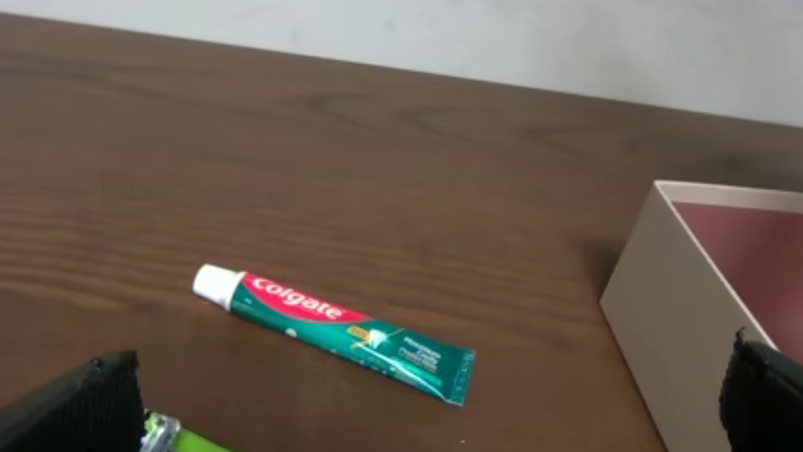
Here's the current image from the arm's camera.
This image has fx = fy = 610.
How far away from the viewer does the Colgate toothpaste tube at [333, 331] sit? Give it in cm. 29.9 cm
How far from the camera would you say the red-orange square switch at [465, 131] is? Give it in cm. red-orange square switch not visible
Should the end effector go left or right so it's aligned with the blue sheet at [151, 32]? not in this picture
